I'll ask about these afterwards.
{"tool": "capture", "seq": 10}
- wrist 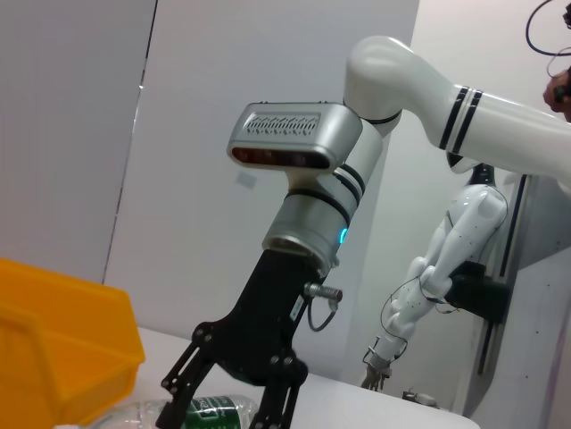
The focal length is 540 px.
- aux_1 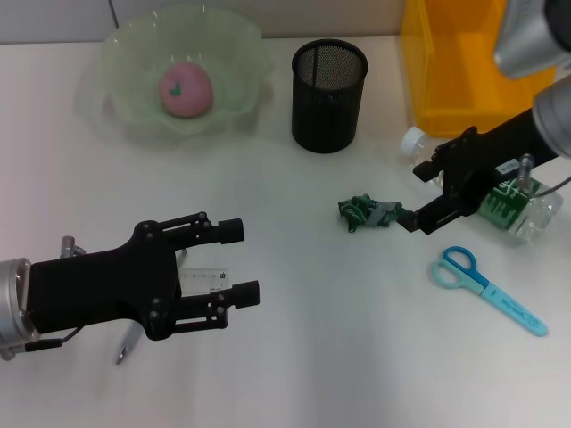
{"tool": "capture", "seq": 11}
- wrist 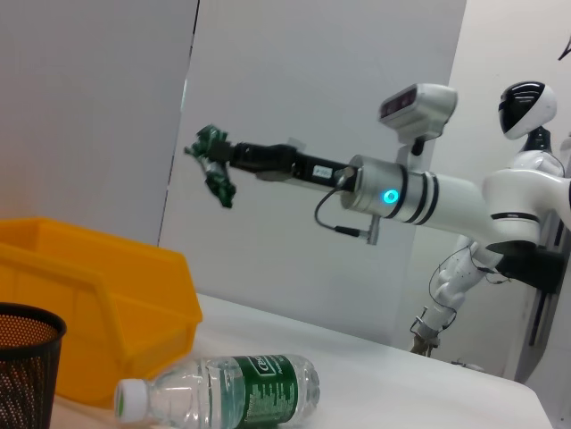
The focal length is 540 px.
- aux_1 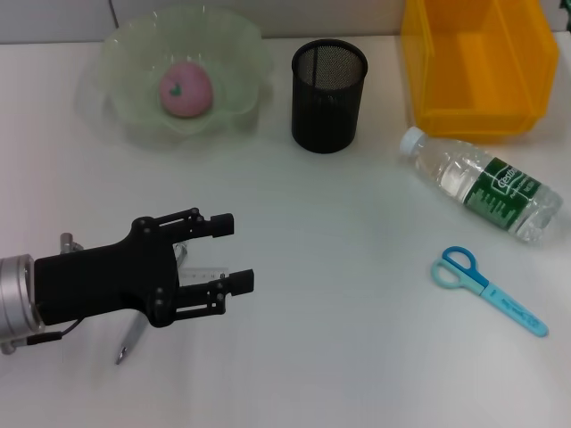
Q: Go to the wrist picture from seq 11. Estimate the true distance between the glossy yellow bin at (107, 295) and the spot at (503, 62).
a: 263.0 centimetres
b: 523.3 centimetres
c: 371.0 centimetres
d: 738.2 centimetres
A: a
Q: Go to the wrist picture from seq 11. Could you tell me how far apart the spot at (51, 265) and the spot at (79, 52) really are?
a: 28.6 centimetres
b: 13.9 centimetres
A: a
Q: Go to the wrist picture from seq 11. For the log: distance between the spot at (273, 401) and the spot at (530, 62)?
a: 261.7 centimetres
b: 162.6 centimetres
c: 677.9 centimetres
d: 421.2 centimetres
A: a
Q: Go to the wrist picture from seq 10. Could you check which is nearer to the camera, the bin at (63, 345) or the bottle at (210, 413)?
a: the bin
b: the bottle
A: b
